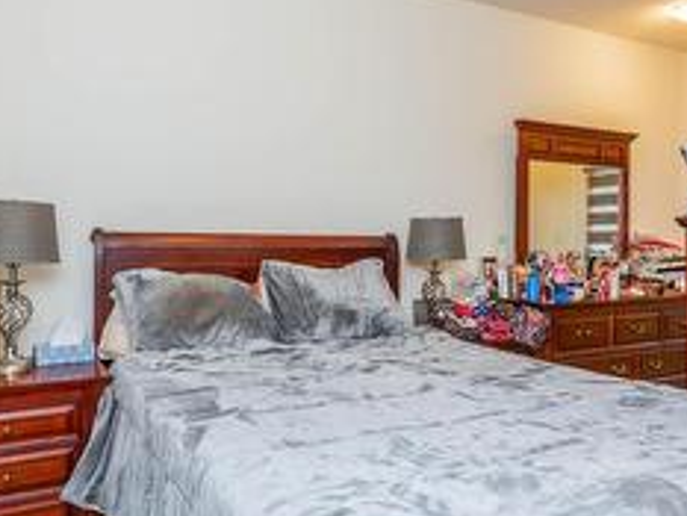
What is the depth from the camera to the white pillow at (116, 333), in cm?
265.4
